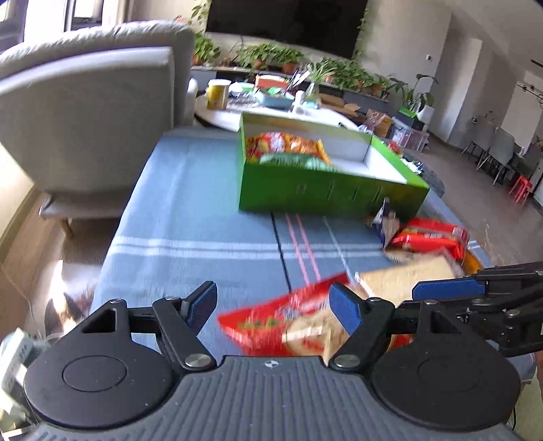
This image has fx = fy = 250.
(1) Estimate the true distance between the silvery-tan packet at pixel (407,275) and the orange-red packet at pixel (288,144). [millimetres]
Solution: Approximately 271 mm.
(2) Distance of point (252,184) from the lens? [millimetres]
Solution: Depth: 277 mm.
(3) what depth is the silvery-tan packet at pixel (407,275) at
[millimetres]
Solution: Somewhere near 214 mm.
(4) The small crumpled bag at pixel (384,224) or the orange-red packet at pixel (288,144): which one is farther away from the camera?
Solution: The orange-red packet sits farther back.
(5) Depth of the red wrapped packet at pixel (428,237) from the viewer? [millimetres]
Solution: About 268 mm from the camera.
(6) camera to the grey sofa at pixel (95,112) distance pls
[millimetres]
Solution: 401 mm from the camera.
